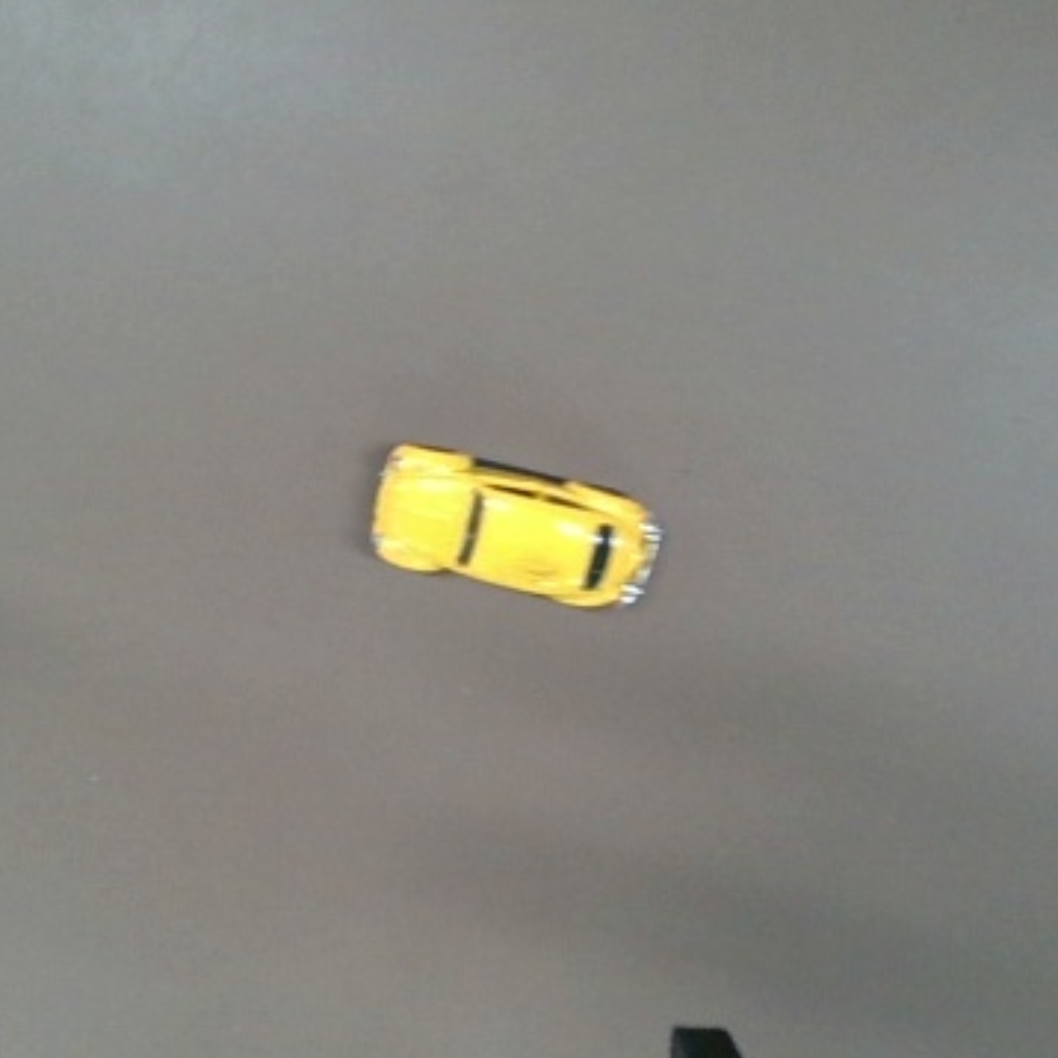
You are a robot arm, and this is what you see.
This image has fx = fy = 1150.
What's the end-to-end length of the yellow beetle car? (in meters) Digits only.
0.11
Does the yellow beetle car measure less than 0.02 meters from side to side?
No
Estimate the distance between the camera and the yellow beetle car. (in meters) Digits only.
0.42
